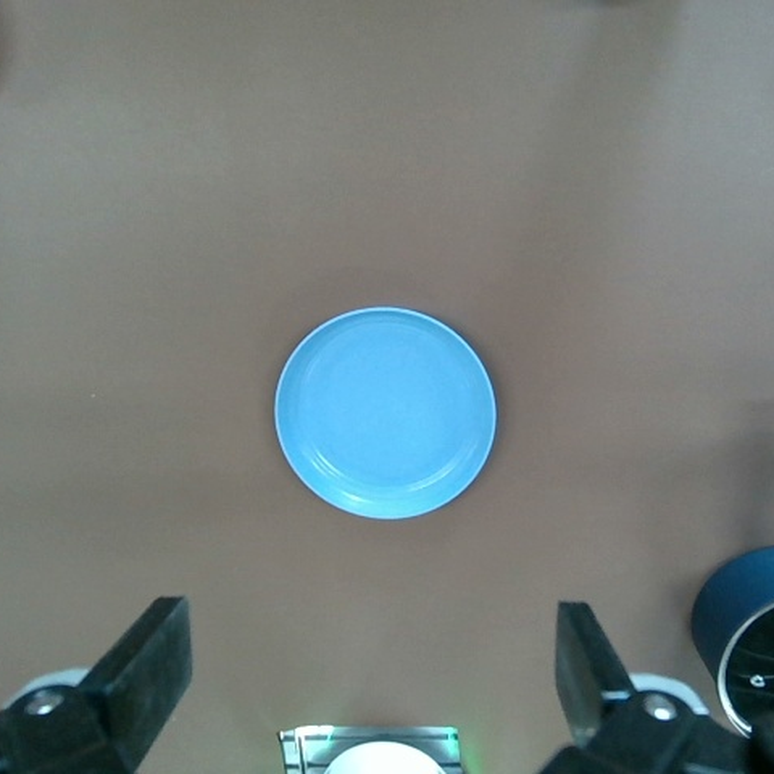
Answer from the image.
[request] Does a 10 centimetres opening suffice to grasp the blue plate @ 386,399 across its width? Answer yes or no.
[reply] No.
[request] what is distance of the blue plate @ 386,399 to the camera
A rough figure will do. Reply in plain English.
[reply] The camera is separated from the blue plate @ 386,399 by 57 centimetres.
